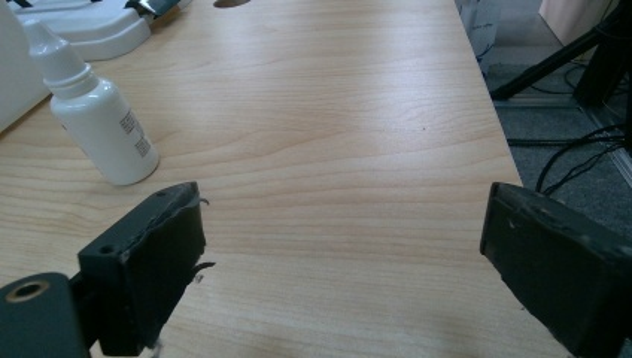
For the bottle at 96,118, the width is 29 millimetres.
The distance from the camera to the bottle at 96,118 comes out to 152 millimetres.
